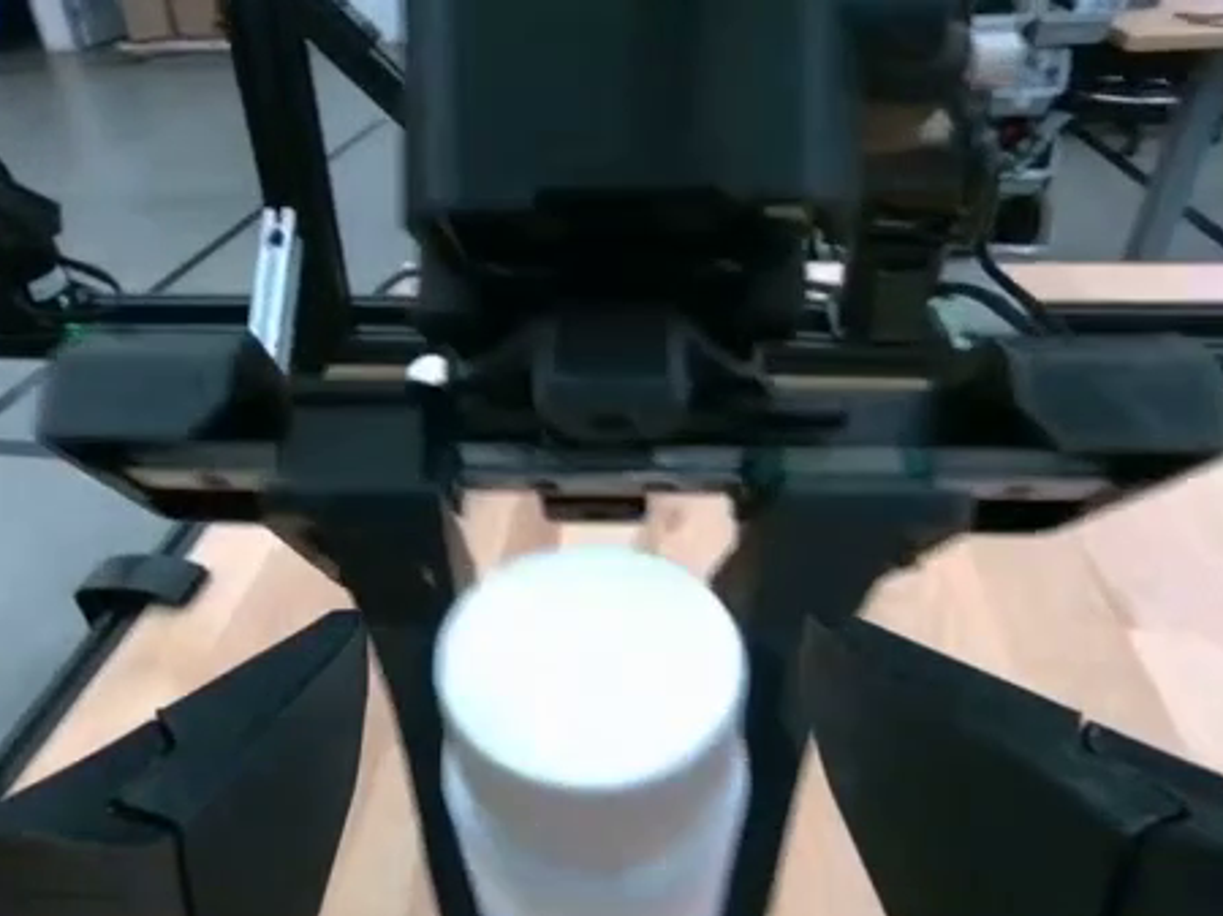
1. Am I right that the round white cap at (591, 650) is wider than 0.6 inches?
A. Yes B. No
A.
